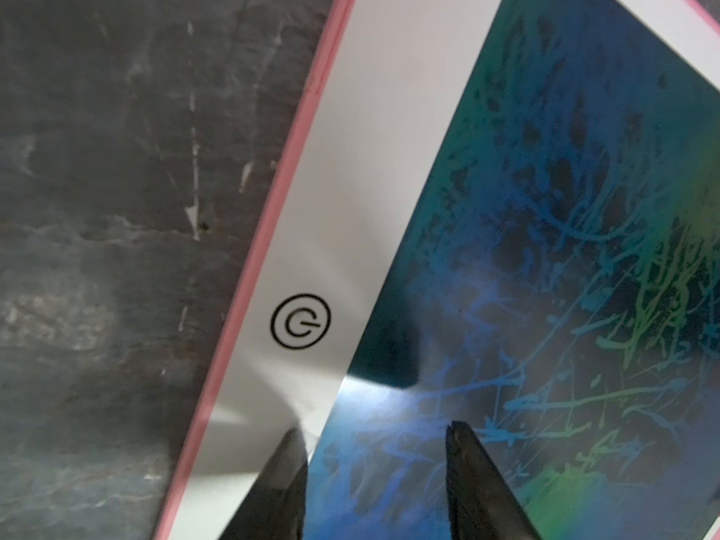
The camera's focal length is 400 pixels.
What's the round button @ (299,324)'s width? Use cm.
My estimate is 1.3 cm.

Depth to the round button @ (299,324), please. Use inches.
Depth: 3.4 in.

